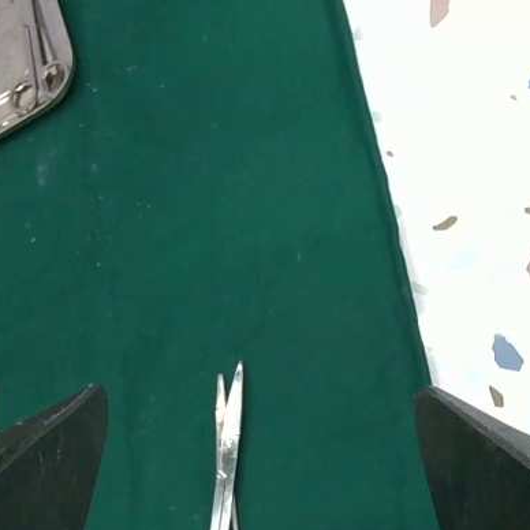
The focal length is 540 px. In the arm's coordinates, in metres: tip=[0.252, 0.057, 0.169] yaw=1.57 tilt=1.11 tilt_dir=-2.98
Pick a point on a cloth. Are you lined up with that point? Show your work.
Cloth: pixel (189, 221)
Spot straight below the gripper: (349, 424)
Offset right in the image ≈ -0.096 m
Offset up in the image ≈ 0.127 m
Image right, in the arm's axes = (cos(yaw), sin(yaw)) = (cos(1.57), sin(1.57)) = (0.001, 1.000)
Image up, in the arm's axes = (-sin(yaw), cos(yaw)) = (-1.000, 0.001)
Move = offset right · image right + offset up · image up = -0.096 · (0.001, 1.000) + 0.127 · (-1.000, 0.001) = (-0.127, -0.096) m
Goal = tip + move = (0.252, 0.057) + (-0.127, -0.096) = (0.125, -0.039) m
Distance to move = √((-0.127)² + (-0.096)²) = 0.159 m
Lined up (within 0.02 m)? 0.159 ≥ 0.02, so no
